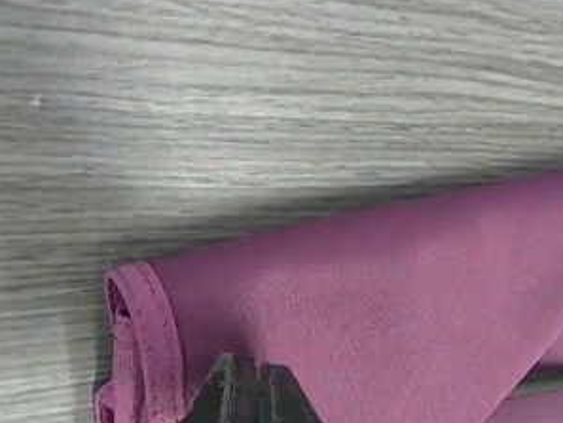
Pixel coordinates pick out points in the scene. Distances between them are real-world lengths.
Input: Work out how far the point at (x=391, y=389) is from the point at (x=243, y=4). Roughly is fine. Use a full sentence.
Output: From the point at (x=391, y=389) to the point at (x=243, y=4) it is 9 cm.
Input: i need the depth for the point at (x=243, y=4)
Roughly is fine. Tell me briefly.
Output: The point at (x=243, y=4) is at a depth of 15 cm.
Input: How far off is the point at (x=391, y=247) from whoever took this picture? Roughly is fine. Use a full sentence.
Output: The camera is separated from the point at (x=391, y=247) by 17 cm.
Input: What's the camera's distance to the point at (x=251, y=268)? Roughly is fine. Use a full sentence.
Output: The distance between the camera and the point at (x=251, y=268) comes out to 16 cm.
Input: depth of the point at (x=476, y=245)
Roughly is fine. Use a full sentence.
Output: The estimated depth of the point at (x=476, y=245) from the camera is 18 cm.
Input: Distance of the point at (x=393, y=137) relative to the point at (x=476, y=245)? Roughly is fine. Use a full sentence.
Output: Measured in 3D, the distance from the point at (x=476, y=245) to the point at (x=393, y=137) is 3 cm.
